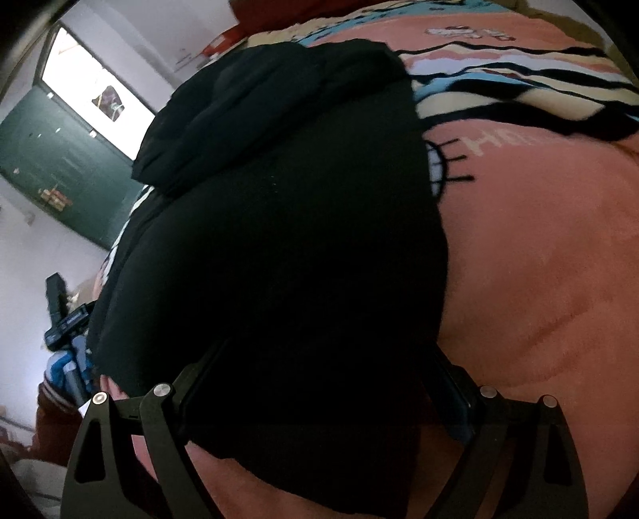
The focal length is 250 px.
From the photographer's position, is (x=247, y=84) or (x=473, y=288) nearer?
(x=473, y=288)

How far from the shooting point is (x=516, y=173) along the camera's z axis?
0.342ft

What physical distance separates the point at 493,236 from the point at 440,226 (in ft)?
0.10

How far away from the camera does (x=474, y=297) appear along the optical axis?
101 mm

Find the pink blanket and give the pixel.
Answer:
[559,280]

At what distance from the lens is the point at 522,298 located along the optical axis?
8.9 cm

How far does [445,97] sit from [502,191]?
0.15 m

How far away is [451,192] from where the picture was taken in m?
0.12

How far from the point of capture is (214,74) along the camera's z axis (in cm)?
19.3

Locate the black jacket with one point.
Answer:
(287,248)

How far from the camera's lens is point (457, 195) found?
0.385 ft

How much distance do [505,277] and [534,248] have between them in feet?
0.08

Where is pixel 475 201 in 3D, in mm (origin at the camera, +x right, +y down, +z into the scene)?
(81, -38, 111)

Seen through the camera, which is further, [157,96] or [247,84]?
[157,96]

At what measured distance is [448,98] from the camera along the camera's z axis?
0.17 m

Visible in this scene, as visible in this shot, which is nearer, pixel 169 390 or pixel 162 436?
pixel 162 436

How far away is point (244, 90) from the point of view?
178mm

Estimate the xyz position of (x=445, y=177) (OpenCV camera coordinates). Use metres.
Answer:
(0.071, -0.056, 0.126)

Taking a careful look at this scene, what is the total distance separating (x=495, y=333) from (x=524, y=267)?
0.04 m
